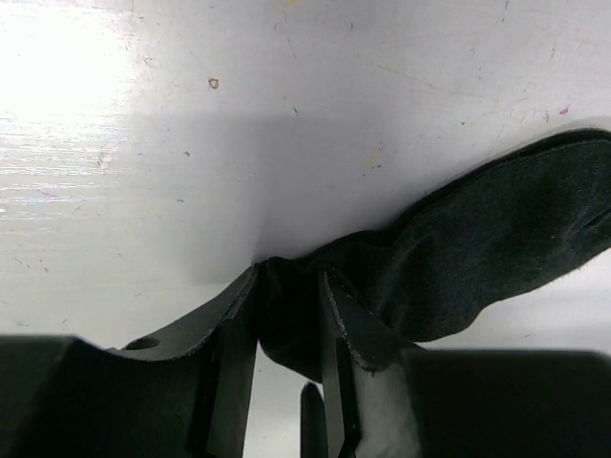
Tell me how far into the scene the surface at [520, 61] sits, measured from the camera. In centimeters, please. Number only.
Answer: 12.0
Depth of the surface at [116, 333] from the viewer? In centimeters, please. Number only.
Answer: 15.8
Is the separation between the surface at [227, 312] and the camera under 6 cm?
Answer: no
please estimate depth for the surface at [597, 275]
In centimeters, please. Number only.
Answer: 21.6
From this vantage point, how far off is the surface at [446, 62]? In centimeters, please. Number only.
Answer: 11.5
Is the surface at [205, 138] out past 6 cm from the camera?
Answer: yes
